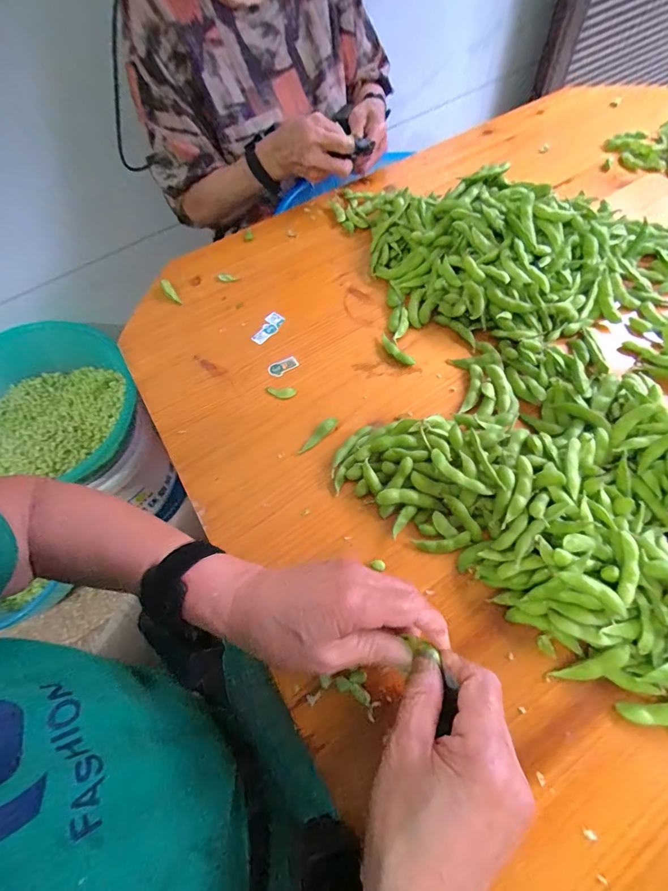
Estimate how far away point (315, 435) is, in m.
0.389
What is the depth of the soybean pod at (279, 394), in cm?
43.0
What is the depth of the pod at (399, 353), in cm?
43.9
